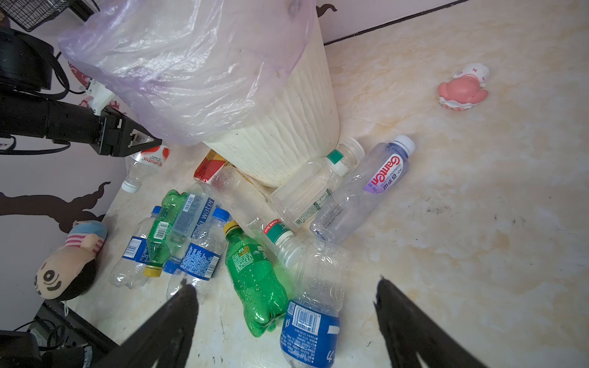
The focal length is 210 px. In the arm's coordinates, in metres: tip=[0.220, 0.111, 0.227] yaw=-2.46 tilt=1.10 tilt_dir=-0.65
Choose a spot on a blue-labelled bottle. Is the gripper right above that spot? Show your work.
Blue-labelled bottle: at (310, 327)
Spot straight below the gripper: (361, 314)
Gap right in the picture ≈ -0.047 m
Gap up in the picture ≈ -0.013 m
Picture right, in the arm's axes = (cos(yaw), sin(yaw)) = (cos(-2.46), sin(-2.46)) = (-0.777, -0.630)
Picture up, in the arm's axes = (-sin(yaw), cos(yaw)) = (0.630, -0.777)
Move = gap right · picture right + gap up · picture up = -0.047 · (-0.777, -0.630) + (-0.013) · (0.630, -0.777) = (0.028, 0.040) m
New position = tip + move = (0.220, 0.111) + (0.028, 0.040) = (0.248, 0.151) m
Length of the move = √(0.028² + 0.040²) = 0.049 m
Lined up (within 0.02 m)? 0.049 ≥ 0.02, so no
